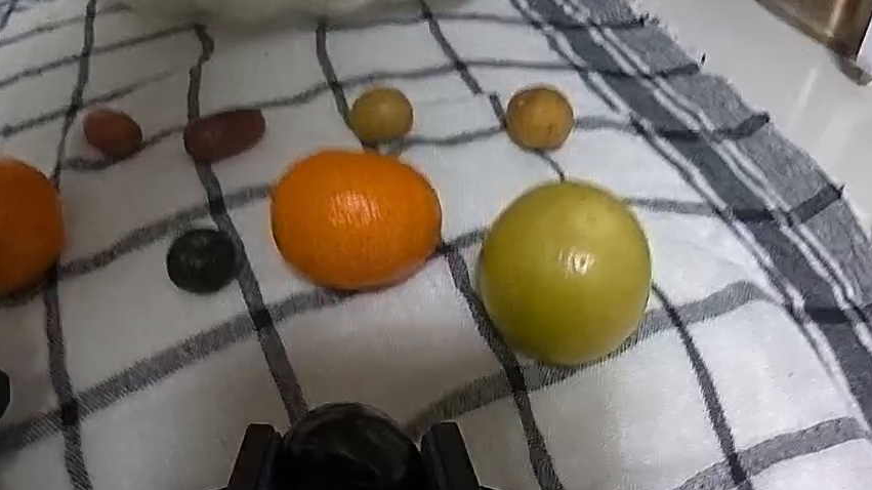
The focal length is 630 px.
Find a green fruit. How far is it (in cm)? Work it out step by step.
Position in the image: (567, 252)
Edges: (565, 181), (565, 364)
Apparent size = 364 - 181 = 183 px
Actual size ≈ 4.7 cm
Depth = focal length · actual size / apparent size = 630 · 4.7 / 183 = 16.2 cm
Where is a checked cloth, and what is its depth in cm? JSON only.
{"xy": [783, 437], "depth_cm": 14.8}
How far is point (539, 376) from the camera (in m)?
0.164
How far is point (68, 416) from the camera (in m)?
0.155
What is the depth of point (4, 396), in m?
0.134
